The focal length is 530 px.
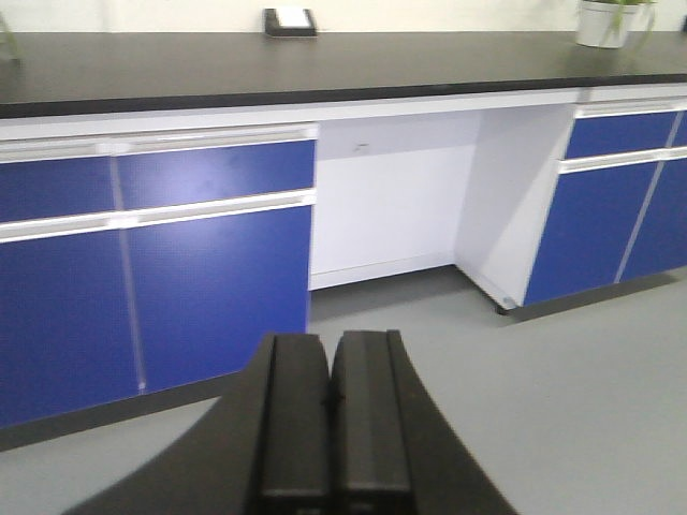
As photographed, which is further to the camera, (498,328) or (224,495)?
(498,328)

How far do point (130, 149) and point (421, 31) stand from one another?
1.233m

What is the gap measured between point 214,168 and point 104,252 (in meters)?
0.261

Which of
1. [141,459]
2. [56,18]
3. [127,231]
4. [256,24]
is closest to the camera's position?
[127,231]

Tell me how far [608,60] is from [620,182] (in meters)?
0.340

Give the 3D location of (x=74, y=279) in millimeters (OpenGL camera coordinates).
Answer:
(-484, -84, -1009)

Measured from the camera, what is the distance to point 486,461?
1.192 metres

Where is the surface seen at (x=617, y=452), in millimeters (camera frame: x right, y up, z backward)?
(664, -501, -1226)

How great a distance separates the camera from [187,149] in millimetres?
986

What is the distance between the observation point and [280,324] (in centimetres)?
125.7

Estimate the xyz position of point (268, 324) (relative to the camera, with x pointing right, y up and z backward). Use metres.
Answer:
(-0.144, -0.210, -1.243)

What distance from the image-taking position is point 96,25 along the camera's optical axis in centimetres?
142.9

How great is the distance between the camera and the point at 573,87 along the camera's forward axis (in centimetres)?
124.4

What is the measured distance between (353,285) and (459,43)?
0.844 meters

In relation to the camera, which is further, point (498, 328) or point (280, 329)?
point (498, 328)

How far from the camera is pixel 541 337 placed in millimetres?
1600

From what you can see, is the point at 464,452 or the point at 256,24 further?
the point at 256,24

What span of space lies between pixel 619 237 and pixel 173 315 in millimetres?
1328

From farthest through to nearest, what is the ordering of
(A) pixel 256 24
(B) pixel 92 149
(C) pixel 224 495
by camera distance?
(A) pixel 256 24 → (B) pixel 92 149 → (C) pixel 224 495

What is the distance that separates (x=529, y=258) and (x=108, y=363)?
113.6 cm

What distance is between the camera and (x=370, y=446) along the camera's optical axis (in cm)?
8.0

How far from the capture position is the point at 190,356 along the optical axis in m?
1.193

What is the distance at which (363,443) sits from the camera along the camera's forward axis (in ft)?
0.266
